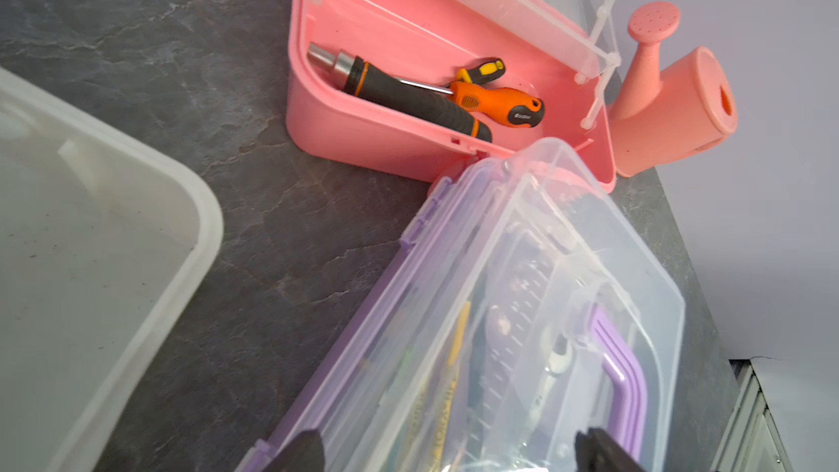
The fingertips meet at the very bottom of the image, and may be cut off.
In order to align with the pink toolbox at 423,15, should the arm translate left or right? left
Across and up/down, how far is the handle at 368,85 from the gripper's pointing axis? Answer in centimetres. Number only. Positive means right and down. (-5.3, -8.1)
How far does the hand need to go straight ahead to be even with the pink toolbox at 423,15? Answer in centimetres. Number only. 28.7
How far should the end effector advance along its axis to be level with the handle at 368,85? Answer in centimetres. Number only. 20.4
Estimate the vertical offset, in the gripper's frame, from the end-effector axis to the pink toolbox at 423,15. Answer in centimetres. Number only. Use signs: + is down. -13.0
